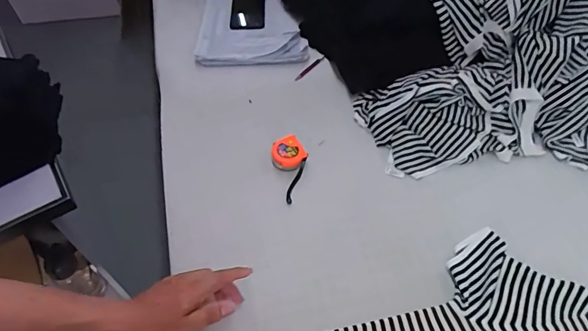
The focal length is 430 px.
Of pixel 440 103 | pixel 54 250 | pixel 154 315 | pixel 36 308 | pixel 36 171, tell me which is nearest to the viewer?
pixel 36 308

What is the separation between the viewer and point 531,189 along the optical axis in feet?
2.394

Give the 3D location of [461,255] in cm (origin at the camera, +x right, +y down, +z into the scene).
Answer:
(24.1, 13.0, 61.5)

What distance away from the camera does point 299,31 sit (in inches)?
33.67

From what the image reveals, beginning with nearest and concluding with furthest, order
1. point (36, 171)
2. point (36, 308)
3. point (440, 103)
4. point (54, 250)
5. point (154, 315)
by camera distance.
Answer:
point (36, 308)
point (154, 315)
point (440, 103)
point (36, 171)
point (54, 250)

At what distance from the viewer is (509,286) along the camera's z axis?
58.9 cm

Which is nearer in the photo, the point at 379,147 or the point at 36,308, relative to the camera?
the point at 36,308

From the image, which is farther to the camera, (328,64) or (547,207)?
(328,64)

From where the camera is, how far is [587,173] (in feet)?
2.318

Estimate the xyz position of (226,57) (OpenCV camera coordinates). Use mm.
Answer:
(-135, -215, 854)

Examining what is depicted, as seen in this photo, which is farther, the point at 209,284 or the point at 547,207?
the point at 547,207

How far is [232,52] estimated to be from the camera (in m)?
0.879

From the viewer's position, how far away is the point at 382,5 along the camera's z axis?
75.7 centimetres

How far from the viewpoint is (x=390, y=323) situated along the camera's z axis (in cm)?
56.8

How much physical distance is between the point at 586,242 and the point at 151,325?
70.9 centimetres

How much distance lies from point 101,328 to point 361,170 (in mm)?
460

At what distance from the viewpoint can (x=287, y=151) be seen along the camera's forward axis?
708mm

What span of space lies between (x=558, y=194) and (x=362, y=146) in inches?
13.23

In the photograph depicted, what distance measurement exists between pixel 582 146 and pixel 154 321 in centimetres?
70.5

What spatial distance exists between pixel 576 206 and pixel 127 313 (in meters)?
0.714

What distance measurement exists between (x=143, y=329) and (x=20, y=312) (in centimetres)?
12.1

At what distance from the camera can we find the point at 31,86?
0.803 metres

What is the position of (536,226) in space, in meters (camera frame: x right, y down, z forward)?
(0.426, 0.108, 0.753)
